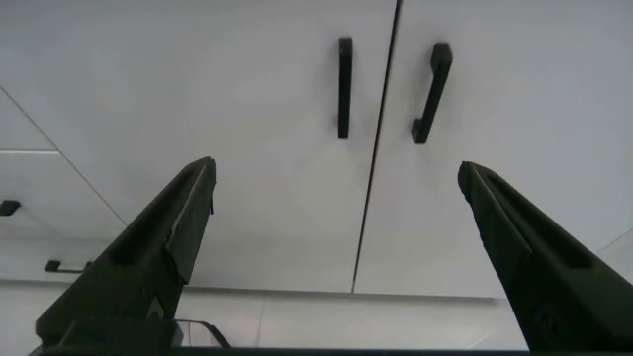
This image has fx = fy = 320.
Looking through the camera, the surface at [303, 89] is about 32 centimeters away.
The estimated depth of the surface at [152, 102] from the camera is 33 centimeters.
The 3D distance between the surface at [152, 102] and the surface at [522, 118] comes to 37 centimeters.
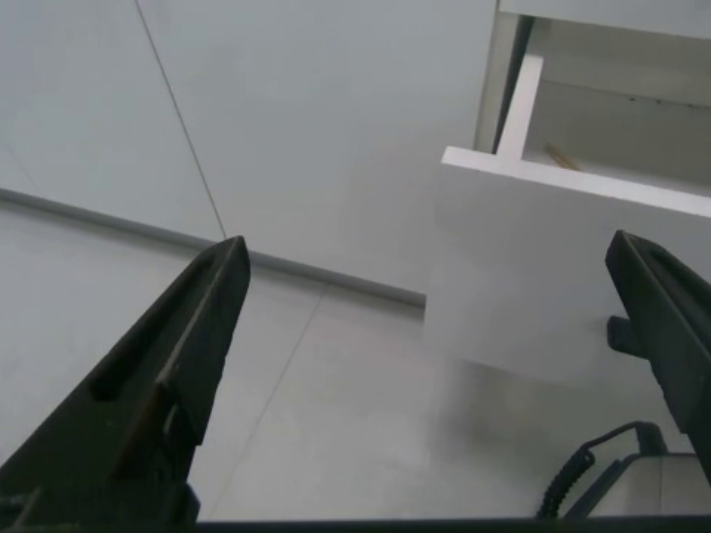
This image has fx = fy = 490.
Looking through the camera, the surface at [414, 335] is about 82 centimeters away.
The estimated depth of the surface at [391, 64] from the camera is 48 centimeters.
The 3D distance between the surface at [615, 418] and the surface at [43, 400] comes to 87 centimeters.
